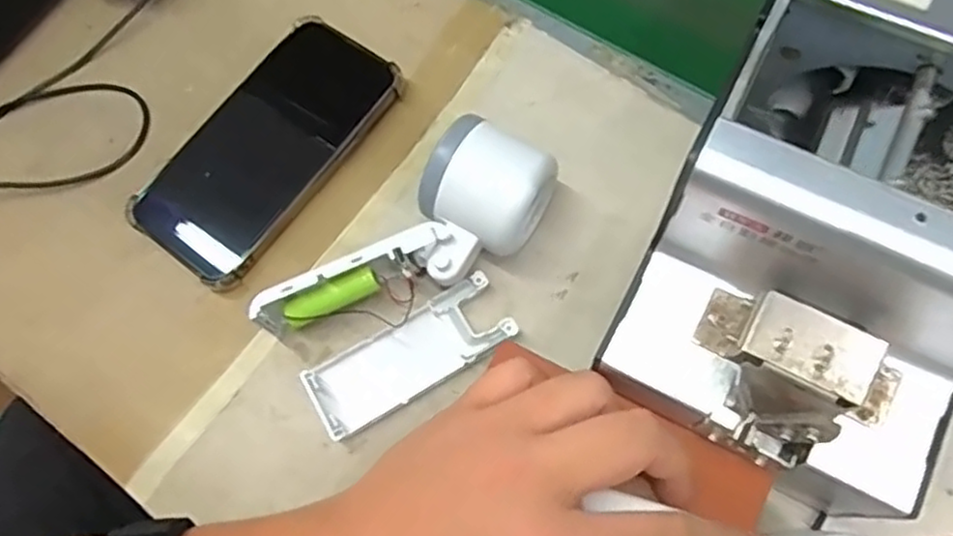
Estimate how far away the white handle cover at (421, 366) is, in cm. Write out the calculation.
Opposite edges: (323, 425), (512, 317)
Actual size across the line of sight ≈ 10.8 cm
Size in the image = √((512 - 323)² + (425 - 317)²) = 218 px
Focal length ≈ 710 px
Distance = focal length · actual size / size in the image = 710 · 10.8 / 218 = 35.2 cm
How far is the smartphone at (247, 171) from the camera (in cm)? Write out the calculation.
Opposite edges: (358, 43), (172, 257)
Actual size across the line of sight ≈ 16.1 cm
Size in the image = √((358 - 172)² + (257 - 43)²) = 284 px
Distance = focal length · actual size / size in the image = 710 · 16.1 / 284 = 40.3 cm
